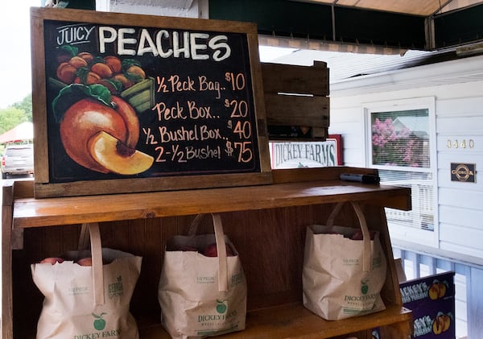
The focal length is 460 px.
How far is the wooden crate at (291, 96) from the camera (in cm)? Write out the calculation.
Edge pixels: (295, 65), (295, 140)
True span ~ 25.1 cm
Span in the image = 140 - 65 = 75 px
Depth = focal length * true span / span in the image = 460 * 25.1 / 75 = 153.9 cm
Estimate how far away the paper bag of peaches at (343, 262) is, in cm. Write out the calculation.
Edge pixels: (342, 203), (342, 319)
True span ~ 31.4 cm
Span in the image = 319 - 203 = 116 px
Depth = focal length * true span / span in the image = 460 * 31.4 / 116 = 124.5 cm
